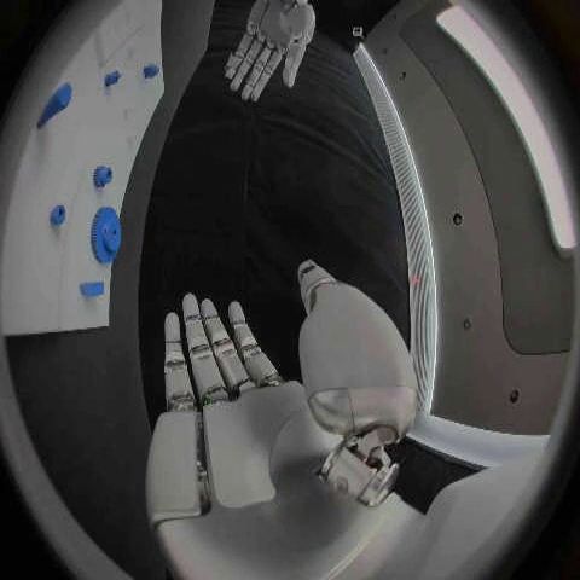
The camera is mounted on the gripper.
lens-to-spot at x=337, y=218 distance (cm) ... 79
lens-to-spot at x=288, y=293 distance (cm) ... 68
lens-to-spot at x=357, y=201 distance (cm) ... 85
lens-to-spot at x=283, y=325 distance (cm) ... 67
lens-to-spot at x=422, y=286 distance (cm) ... 95
